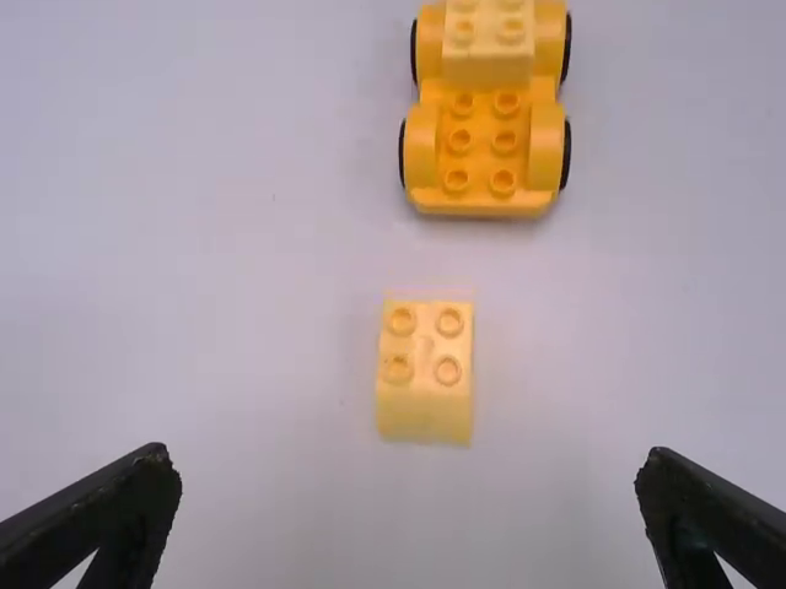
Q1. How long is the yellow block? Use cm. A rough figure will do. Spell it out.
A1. Five centimetres

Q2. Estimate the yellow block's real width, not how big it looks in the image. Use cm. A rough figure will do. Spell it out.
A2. Three centimetres

